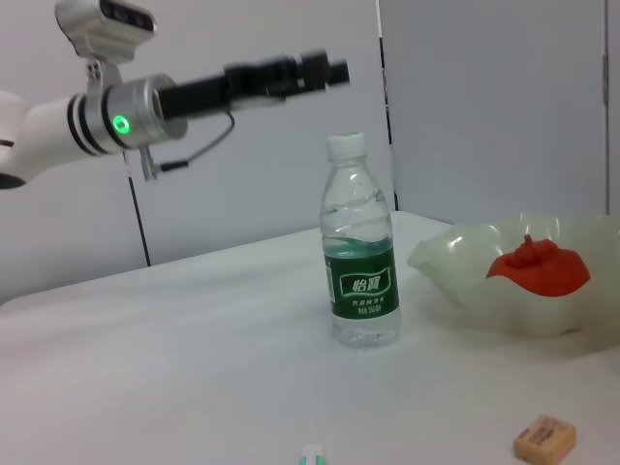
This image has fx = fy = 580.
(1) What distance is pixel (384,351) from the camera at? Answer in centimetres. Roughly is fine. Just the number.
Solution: 49
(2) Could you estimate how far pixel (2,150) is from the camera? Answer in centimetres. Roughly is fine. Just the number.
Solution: 53
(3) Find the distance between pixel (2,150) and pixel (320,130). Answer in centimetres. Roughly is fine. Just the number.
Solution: 48
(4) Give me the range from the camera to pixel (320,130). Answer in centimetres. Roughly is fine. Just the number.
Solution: 90
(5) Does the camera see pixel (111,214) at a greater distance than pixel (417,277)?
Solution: yep
